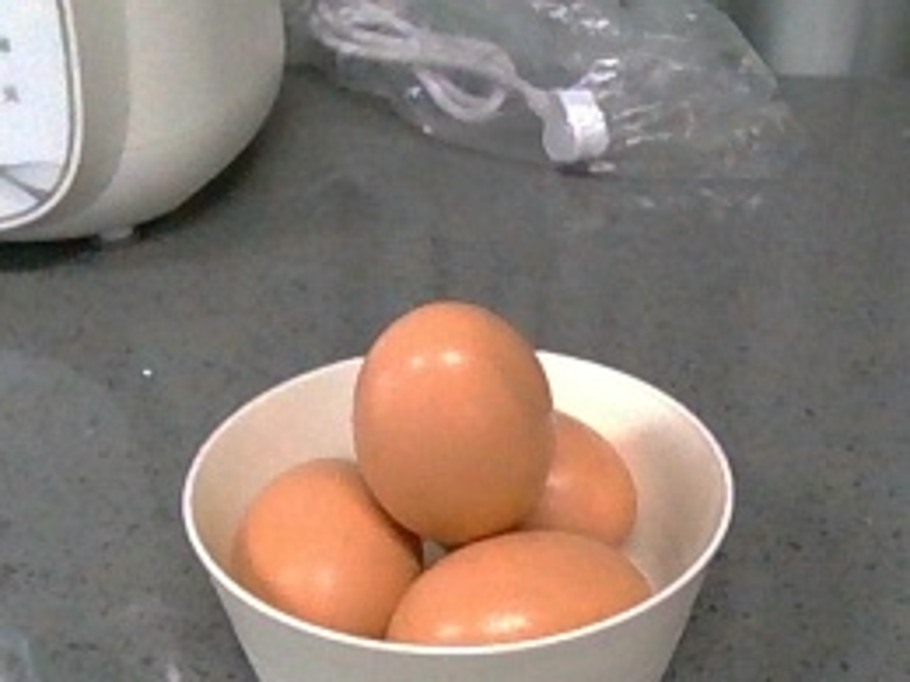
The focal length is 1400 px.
Question: Not the length, the width: how wide is the egg @ 453,393?
Answer: ~41 millimetres

